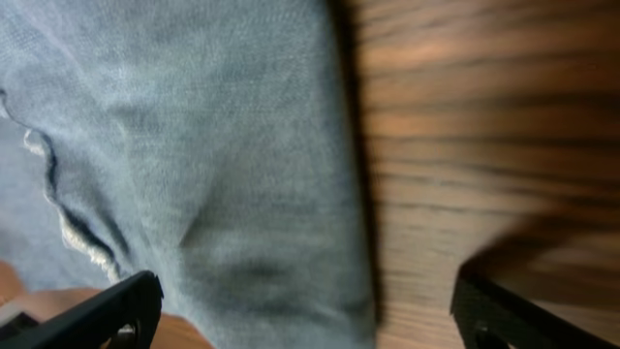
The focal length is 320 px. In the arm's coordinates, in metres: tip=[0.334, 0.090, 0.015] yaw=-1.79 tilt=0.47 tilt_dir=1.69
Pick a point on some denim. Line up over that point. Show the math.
Denim: at (172, 96)
Going straight down, the gripper lands at: (330, 248)
Gap right in the image ~ -0.059 m
Gap up in the image ~ 0.045 m
Image right, in the arm's axes = (cos(yaw), sin(yaw)) = (cos(-1.79), sin(-1.79)) = (-0.217, -0.976)
Image up, in the arm's axes = (-sin(yaw), cos(yaw)) = (0.976, -0.217)
Move = gap right * image right + gap up * image up = -0.059 * (-0.217, -0.976) + 0.045 * (0.976, -0.217) = (0.057, 0.048) m
New position = tip + move = (0.334, 0.090) + (0.057, 0.048) = (0.391, 0.138) m
Length of the move = sqrt(0.057**2 + 0.048**2) = 0.075 m
Lined up before the move (within 0.02 m)? 0.075 >= 0.02, so no
